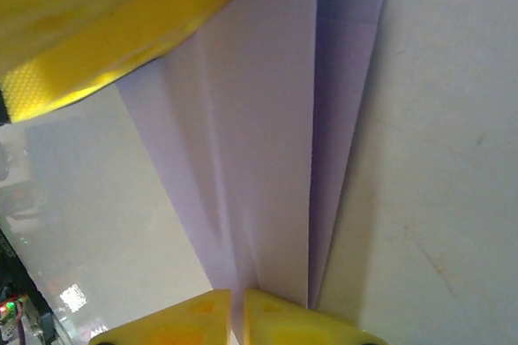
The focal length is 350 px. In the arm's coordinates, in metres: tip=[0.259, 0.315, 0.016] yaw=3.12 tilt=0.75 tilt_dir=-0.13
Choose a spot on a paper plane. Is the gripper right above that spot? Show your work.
Paper plane: at (262, 146)
Where the gripper would land: (248, 298)
Error right in the image ≈ 0.003 m
Error up in the image ≈ 0.044 m
Image right, in the arm's axes = (cos(yaw), sin(yaw)) = (cos(3.12), sin(3.12)) = (-1.000, 0.022)
Image up, in the arm's axes = (-sin(yaw), cos(yaw)) = (-0.022, -1.000)
Move = error right × image right + error up × image up = 0.003 × (-1.000, 0.022) + 0.044 × (-0.022, -1.000) = (-0.004, -0.044) m
New position = tip + move = (0.259, 0.315) + (-0.004, -0.044) = (0.255, 0.271) m
Length of the move = √((-0.004)² + (-0.044)²) = 0.044 m
Lined up (within 0.02 m)? 0.044 ≥ 0.02, so no
